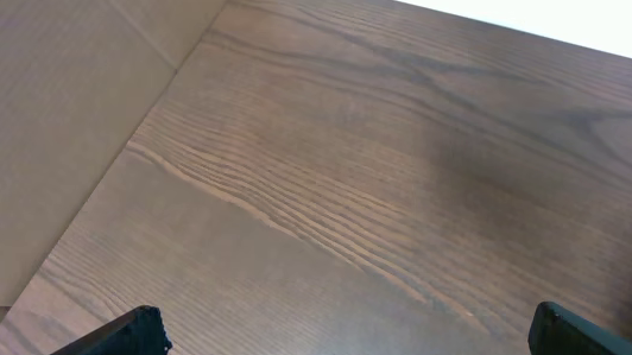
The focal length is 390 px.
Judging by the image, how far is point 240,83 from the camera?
0.548 metres

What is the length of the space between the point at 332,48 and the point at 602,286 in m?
0.420

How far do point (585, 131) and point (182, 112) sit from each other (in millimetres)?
505

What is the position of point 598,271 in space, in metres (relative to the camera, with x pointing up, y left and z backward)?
(-0.090, -0.271, -0.350)

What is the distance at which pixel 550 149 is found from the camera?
406mm

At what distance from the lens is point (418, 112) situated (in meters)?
0.463

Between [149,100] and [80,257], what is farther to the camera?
[149,100]

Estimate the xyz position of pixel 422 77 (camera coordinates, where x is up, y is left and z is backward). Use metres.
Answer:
(0.125, -0.133, -0.480)

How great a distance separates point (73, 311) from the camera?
1.560 feet

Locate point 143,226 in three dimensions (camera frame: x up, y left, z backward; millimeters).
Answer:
(-62, 218, -497)

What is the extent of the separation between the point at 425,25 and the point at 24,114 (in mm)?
487

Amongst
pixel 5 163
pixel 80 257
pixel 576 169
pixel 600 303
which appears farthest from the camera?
pixel 80 257

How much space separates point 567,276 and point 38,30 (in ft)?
1.935

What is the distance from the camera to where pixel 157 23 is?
1.739ft

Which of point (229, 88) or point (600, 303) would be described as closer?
point (600, 303)

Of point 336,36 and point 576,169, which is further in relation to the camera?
point 336,36

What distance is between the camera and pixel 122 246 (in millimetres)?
493

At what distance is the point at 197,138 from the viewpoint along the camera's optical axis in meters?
0.529

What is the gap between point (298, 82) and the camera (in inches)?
20.64

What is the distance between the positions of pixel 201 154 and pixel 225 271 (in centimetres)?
16.1

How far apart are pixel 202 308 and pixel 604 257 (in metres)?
0.421

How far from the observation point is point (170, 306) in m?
0.447

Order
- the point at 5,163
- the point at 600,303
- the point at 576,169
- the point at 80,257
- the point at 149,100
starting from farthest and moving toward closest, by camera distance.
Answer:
the point at 149,100
the point at 80,257
the point at 5,163
the point at 576,169
the point at 600,303
